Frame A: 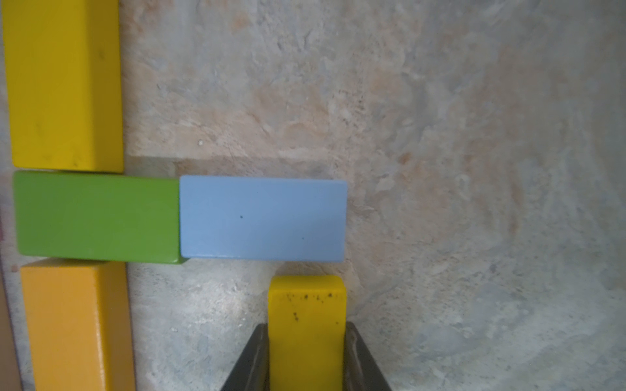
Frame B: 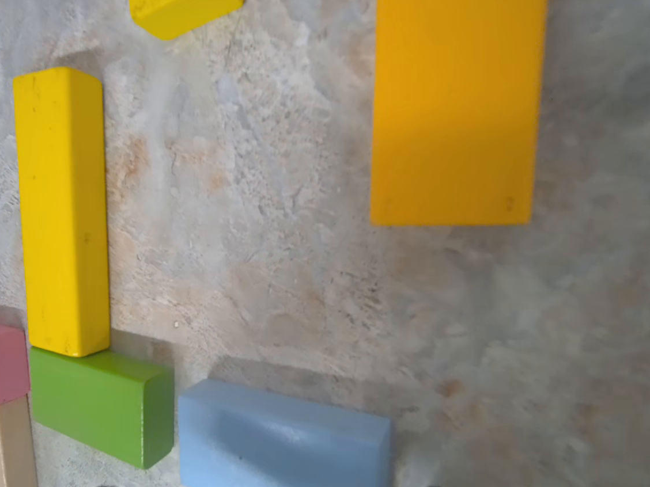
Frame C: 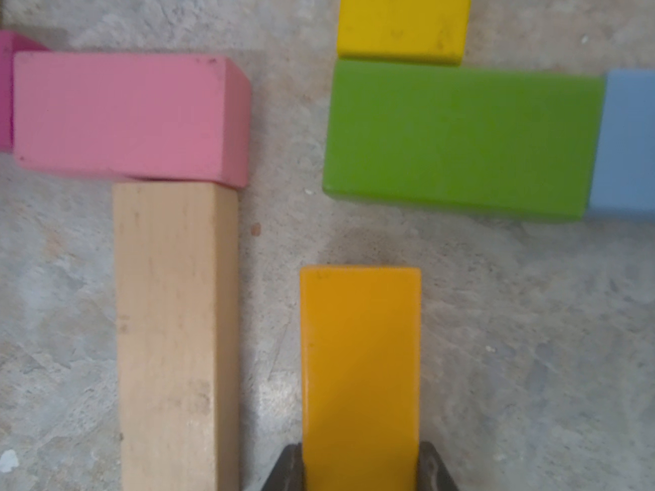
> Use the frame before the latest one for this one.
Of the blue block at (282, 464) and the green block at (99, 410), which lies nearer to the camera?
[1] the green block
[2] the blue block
2
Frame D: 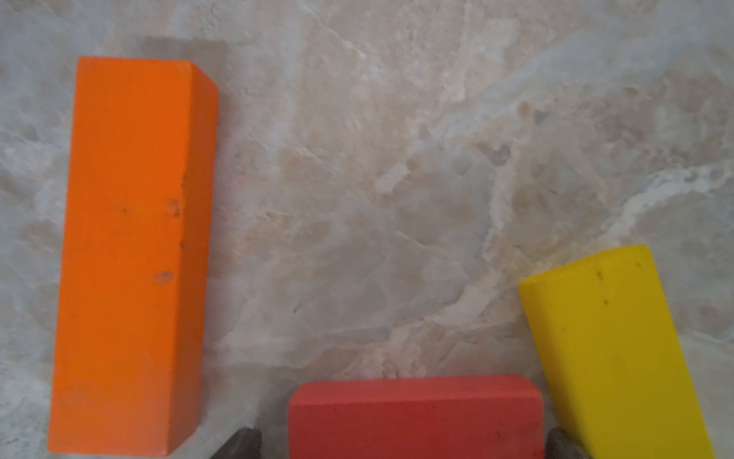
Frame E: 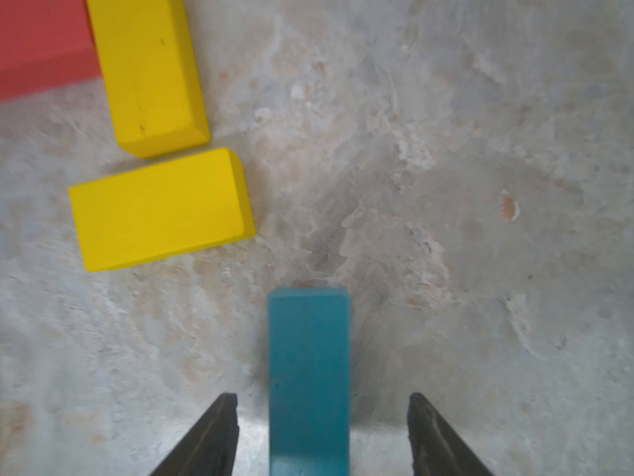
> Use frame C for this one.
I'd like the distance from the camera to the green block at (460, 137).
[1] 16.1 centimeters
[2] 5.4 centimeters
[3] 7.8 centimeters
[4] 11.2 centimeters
3
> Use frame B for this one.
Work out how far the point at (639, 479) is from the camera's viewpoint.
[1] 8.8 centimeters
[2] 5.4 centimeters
1
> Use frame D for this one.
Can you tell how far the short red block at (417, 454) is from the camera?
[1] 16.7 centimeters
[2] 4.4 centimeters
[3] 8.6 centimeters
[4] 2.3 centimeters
3
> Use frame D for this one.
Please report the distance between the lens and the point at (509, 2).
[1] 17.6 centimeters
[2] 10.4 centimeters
2
